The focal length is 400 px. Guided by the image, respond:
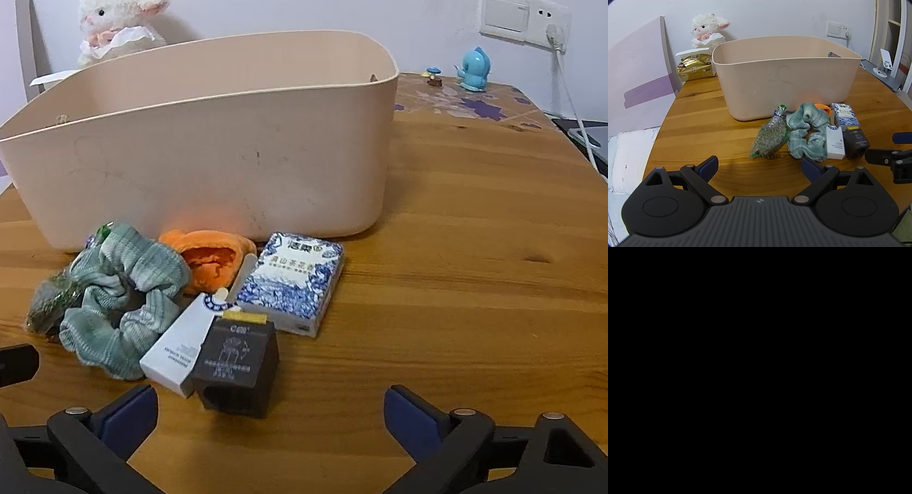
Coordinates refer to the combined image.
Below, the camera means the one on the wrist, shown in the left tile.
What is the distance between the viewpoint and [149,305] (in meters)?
0.218

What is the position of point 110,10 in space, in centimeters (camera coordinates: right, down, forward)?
(-28.5, -37.6, 49.7)

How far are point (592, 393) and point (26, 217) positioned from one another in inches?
20.62

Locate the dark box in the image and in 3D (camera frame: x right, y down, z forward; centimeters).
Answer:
(234,366), at (-3.2, 5.5, 18.0)

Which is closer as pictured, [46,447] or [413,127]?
[46,447]

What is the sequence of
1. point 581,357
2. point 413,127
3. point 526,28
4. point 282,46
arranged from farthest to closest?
1. point 526,28
2. point 413,127
3. point 282,46
4. point 581,357

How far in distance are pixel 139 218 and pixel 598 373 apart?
0.322 meters

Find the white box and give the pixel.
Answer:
(186, 350)

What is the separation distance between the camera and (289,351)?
0.737ft

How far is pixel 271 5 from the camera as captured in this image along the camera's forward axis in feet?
1.944

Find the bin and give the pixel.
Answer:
[197, 154]

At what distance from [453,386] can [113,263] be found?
0.202 meters

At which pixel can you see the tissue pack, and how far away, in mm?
(292, 282), 234 mm

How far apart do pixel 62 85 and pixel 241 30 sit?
0.380 meters

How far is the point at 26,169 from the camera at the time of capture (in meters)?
0.233

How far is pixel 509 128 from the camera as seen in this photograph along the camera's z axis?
470 millimetres

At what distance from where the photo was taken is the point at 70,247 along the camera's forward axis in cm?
29.2

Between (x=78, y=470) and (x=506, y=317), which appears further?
(x=506, y=317)

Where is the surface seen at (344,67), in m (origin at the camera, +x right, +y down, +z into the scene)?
(0.042, -0.180, 0.378)

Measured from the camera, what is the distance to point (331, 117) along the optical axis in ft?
0.728

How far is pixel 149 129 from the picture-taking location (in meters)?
0.218
